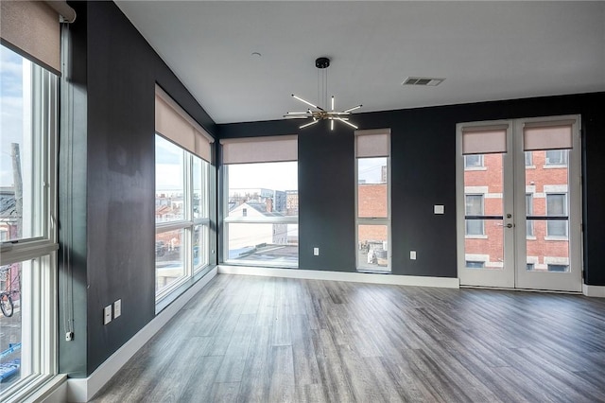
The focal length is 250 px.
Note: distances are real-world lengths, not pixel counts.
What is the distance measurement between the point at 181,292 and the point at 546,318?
14.0ft

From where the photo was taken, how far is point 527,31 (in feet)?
7.45

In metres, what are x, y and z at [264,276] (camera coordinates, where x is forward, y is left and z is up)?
(4.47, 0.67, -1.32)

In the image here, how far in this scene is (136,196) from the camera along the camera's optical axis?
223cm

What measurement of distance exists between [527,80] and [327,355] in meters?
3.98

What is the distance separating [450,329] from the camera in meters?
2.57

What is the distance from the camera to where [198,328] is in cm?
259

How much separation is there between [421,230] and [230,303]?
3057 millimetres

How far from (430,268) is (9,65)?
15.8 ft

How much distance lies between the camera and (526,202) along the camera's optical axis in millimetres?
3752

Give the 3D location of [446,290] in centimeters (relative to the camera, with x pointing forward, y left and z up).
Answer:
(377, -214, -133)

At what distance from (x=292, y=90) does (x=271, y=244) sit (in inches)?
107

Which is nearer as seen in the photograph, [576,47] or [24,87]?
[24,87]

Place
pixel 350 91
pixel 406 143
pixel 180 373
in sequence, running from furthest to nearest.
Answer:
pixel 406 143
pixel 350 91
pixel 180 373

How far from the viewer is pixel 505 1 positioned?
76.5 inches

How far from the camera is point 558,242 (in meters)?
3.68

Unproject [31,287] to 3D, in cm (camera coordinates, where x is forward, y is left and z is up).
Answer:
(153, 164, -52)

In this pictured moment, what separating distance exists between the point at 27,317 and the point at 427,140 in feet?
15.6

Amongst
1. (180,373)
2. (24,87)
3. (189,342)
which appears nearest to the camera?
(24,87)

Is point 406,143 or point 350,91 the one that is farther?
point 406,143

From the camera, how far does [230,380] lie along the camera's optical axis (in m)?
1.82

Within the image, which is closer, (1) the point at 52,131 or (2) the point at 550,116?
(1) the point at 52,131

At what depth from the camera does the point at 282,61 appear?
8.75ft
